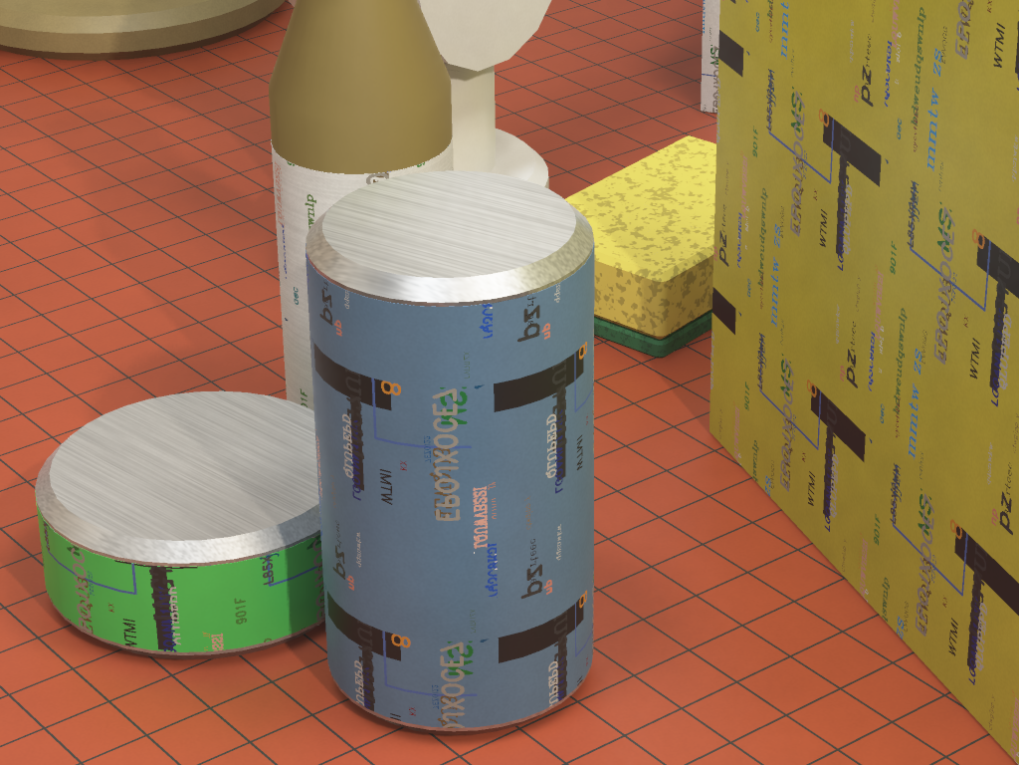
nearer the camera, the spot at (308, 116) or the spot at (413, 298) ... The spot at (413, 298).
real distance the spot at (642, 84) to the can seen at (186, 526) ... 16 inches.
the can seen at (186, 526) camera range ... 26 inches.
the spot at (363, 660) depth ... 25 inches.
nearer item, the spot at (642, 84) vs the spot at (644, 214) ... The spot at (644, 214).
